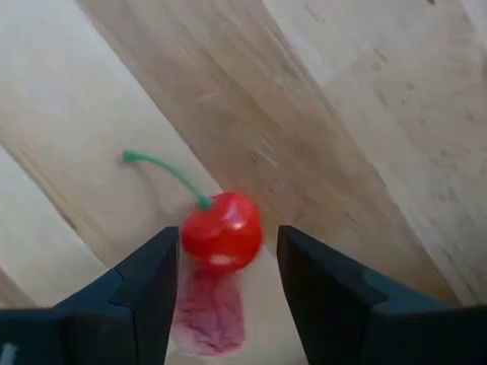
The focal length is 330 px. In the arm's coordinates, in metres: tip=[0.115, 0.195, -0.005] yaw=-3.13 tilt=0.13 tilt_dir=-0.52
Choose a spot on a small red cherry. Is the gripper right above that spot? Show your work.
Small red cherry: at (221, 232)
Going straight down, the gripper lands at: (232, 239)
Error right in the picture ≈ -0.003 m
Error up in the picture ≈ 0.004 m
Picture right, in the arm's axes = (cos(yaw), sin(yaw)) = (cos(-3.13), sin(-3.13)) = (-1.000, -0.012)
Picture up, in the arm's axes = (-sin(yaw), cos(yaw)) = (0.012, -1.000)
Move = error right × picture right + error up × picture up = -0.003 × (-1.000, -0.012) + 0.004 × (0.012, -1.000) = (0.003, -0.004) m
Goal = tip + move = (0.115, 0.195) + (0.003, -0.004) = (0.118, 0.191) m
Distance to move = √(0.003² + (-0.004)²) = 0.005 m
Lined up (within 0.02 m)? 0.005 < 0.02, so yes
